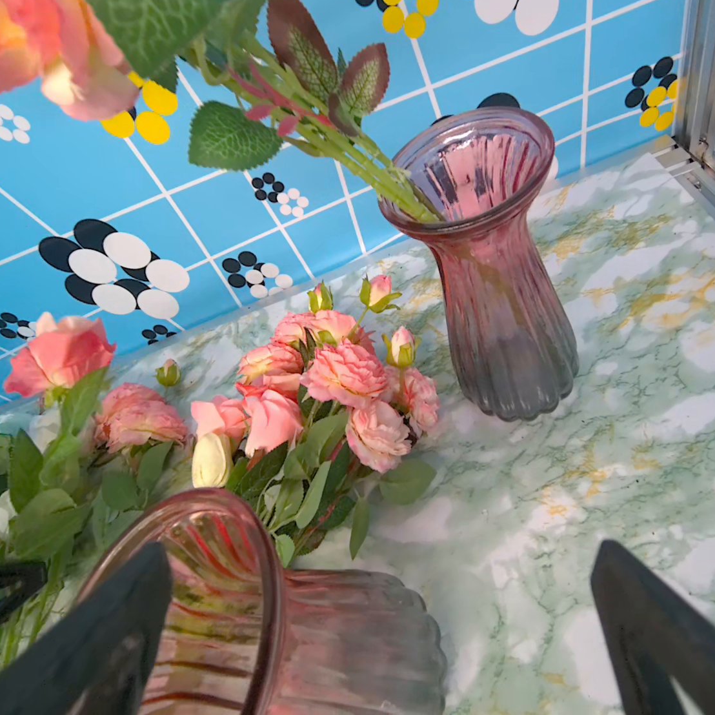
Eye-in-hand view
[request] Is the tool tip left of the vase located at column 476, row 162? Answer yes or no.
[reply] yes
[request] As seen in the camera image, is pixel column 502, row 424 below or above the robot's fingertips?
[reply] In the camera image, pixel column 502, row 424 is above the robot's fingertips.
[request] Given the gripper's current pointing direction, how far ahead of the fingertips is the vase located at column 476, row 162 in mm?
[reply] Close to 216 millimetres.
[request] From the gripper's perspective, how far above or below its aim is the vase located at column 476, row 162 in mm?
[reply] Should be 50 millimetres up.
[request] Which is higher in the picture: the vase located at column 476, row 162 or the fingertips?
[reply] The vase located at column 476, row 162 is higher in the picture.
